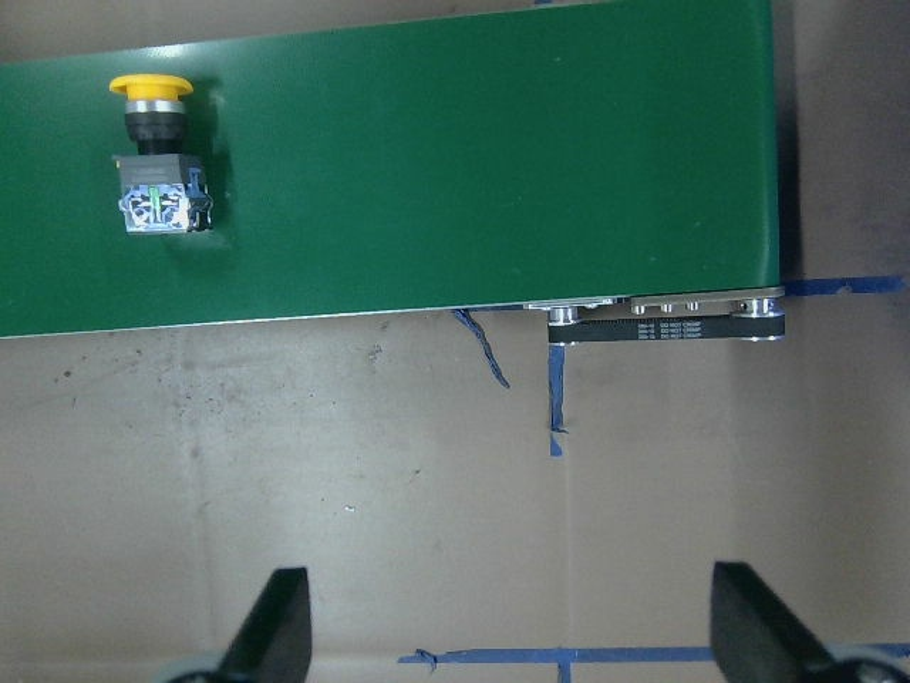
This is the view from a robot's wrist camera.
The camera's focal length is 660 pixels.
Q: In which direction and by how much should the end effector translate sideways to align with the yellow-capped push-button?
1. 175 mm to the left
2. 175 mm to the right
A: 1
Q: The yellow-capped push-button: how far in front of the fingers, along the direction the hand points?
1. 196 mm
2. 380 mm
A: 1
